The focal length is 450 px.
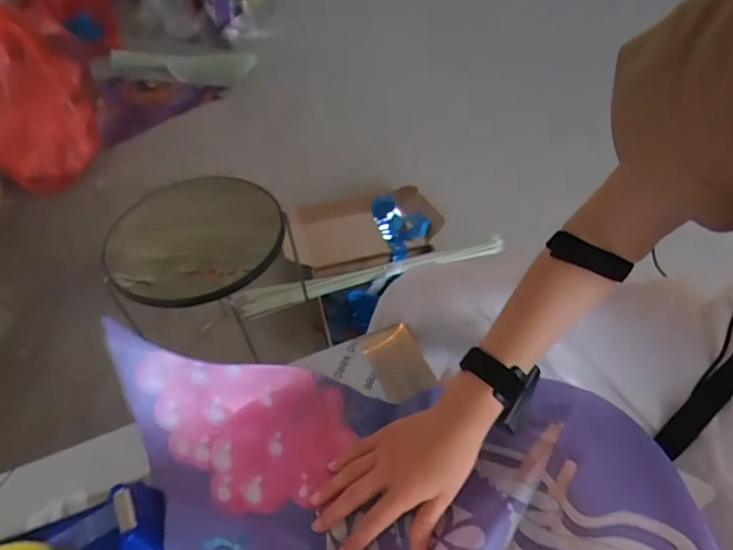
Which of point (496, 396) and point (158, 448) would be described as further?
point (158, 448)

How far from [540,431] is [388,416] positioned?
15.9 centimetres

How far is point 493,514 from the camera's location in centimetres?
41.1

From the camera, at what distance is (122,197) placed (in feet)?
4.926

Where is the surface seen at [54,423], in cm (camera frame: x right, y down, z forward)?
(-76.7, 36.7, 111.5)

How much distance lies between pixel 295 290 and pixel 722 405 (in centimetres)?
88.4

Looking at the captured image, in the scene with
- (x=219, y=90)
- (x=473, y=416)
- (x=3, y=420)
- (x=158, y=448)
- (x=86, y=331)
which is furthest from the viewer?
(x=219, y=90)

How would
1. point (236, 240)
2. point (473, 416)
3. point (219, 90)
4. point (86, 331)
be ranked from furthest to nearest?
1. point (219, 90)
2. point (86, 331)
3. point (236, 240)
4. point (473, 416)

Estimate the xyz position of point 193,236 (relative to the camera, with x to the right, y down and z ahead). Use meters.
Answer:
(-0.286, -0.063, 0.748)

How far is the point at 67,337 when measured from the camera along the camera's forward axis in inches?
46.31

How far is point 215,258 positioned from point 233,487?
0.388 metres

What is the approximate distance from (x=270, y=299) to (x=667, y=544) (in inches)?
35.82

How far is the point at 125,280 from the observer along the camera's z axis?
0.698m

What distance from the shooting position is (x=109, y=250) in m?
0.742

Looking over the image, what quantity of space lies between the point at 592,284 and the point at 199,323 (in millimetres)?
886

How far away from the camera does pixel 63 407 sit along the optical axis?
3.722ft

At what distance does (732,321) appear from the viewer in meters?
0.447

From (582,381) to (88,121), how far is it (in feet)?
6.812

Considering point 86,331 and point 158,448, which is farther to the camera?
point 86,331

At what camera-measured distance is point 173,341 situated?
107.7 centimetres

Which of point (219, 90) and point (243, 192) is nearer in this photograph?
point (243, 192)

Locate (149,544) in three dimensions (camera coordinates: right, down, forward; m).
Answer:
(-0.169, 0.210, 0.352)

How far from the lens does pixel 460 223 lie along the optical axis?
128.0cm
